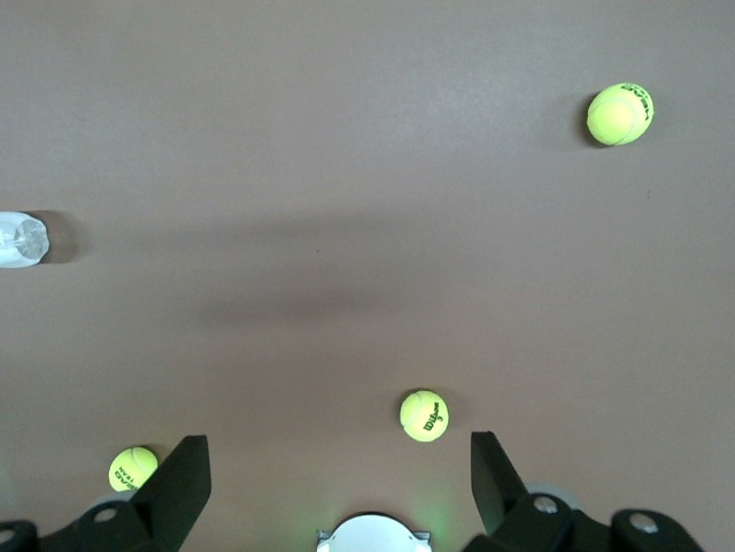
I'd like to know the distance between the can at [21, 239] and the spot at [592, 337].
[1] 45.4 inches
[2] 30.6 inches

2

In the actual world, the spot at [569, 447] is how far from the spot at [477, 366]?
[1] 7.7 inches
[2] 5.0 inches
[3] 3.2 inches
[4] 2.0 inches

1

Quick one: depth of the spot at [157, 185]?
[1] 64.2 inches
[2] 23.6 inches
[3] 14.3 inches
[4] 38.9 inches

2

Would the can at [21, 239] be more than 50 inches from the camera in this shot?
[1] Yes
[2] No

2

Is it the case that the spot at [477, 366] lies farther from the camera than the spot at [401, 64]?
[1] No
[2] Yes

2

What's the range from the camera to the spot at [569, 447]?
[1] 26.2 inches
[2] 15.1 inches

1

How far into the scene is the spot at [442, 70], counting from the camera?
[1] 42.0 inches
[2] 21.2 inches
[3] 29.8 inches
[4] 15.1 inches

2

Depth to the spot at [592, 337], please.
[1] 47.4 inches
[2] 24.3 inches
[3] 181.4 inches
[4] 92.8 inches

2

